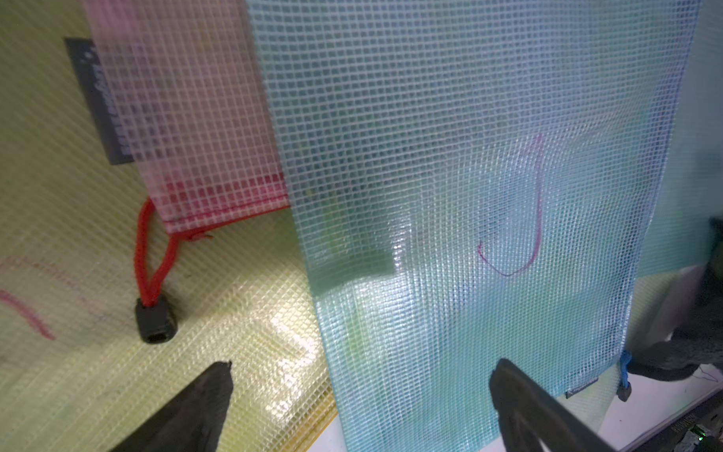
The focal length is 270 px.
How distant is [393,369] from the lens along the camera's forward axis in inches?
5.85

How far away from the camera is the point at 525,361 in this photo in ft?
0.584

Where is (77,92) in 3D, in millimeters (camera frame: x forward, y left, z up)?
(84, 90, 40)

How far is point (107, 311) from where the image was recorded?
104 millimetres

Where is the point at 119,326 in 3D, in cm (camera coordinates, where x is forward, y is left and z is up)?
(10.7, 9.7, -3.7)

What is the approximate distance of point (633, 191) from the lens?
0.164 meters

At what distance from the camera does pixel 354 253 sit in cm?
12.4

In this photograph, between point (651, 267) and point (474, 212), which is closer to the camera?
point (474, 212)

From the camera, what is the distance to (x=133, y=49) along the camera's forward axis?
8.2 centimetres

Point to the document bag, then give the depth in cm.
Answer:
(459, 195), 12.5 cm

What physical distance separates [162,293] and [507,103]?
0.167m

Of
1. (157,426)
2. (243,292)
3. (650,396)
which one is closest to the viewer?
(157,426)

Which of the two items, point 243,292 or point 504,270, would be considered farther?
point 504,270

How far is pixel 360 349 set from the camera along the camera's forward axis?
0.140 metres

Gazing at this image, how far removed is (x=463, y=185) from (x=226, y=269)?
112mm

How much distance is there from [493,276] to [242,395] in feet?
0.464

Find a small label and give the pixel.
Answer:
(581, 388)

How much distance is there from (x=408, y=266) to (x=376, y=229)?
26 millimetres

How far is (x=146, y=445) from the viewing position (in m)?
0.062
